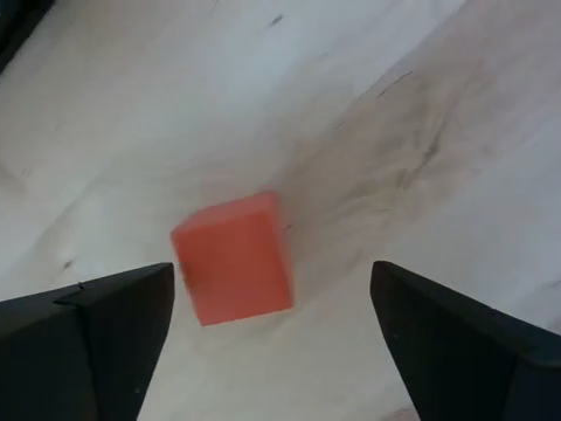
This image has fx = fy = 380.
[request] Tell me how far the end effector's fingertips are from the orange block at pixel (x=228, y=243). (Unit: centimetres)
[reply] 1.7 centimetres
